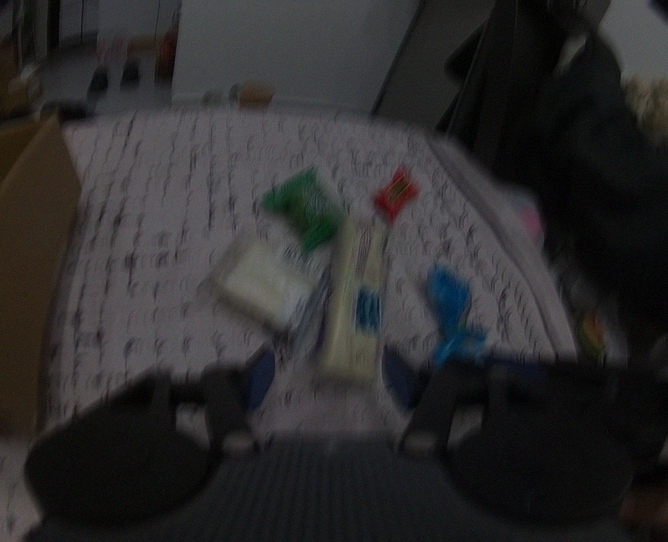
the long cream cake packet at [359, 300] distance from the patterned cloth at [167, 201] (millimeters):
180
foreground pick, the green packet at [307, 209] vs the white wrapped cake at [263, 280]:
white wrapped cake
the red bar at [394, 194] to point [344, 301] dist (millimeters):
142
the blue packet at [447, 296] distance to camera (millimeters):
226
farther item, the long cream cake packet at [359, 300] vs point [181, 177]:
point [181, 177]
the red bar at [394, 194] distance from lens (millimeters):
286
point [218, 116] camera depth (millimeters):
320
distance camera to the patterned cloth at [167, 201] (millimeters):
234
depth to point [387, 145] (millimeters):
358
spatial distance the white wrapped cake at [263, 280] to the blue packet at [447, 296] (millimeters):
136
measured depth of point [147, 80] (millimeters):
1201
